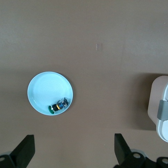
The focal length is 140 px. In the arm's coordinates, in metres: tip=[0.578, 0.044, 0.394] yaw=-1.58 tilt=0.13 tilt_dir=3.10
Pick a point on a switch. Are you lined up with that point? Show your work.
Switch: at (58, 106)
Where the gripper would land: (81, 79)
Offset right in the picture ≈ -0.096 m
Offset up in the picture ≈ -0.105 m
Picture right, in the arm's axes = (cos(yaw), sin(yaw)) = (cos(-1.58), sin(-1.58)) = (-0.009, -1.000)
Picture up, in the arm's axes = (-sin(yaw), cos(yaw)) = (1.000, -0.009)
Move = offset right × picture right + offset up × picture up = -0.096 × (-0.009, -1.000) + (-0.105) × (1.000, -0.009) = (-0.104, 0.097) m
New position = tip + move = (0.578, 0.044) + (-0.104, 0.097) = (0.474, 0.141) m
Length of the move = √((-0.104)² + 0.097²) = 0.142 m
Lined up (within 0.02 m)? 0.142 ≥ 0.02, so no
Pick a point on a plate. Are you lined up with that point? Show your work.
Plate: at (46, 85)
Where the gripper would land: (81, 79)
Offset right in the picture ≈ -0.148 m
Offset up in the picture ≈ -0.024 m
Picture right, in the arm's axes = (cos(yaw), sin(yaw)) = (cos(-1.58), sin(-1.58)) = (-0.009, -1.000)
Picture up, in the arm's axes = (-sin(yaw), cos(yaw)) = (1.000, -0.009)
Move = offset right × picture right + offset up × picture up = -0.148 × (-0.009, -1.000) + (-0.024) × (1.000, -0.009) = (-0.023, 0.148) m
New position = tip + move = (0.578, 0.044) + (-0.023, 0.148) = (0.555, 0.192) m
Length of the move = √((-0.023)² + 0.148²) = 0.150 m
Lined up (within 0.02 m)? 0.150 ≥ 0.02, so no
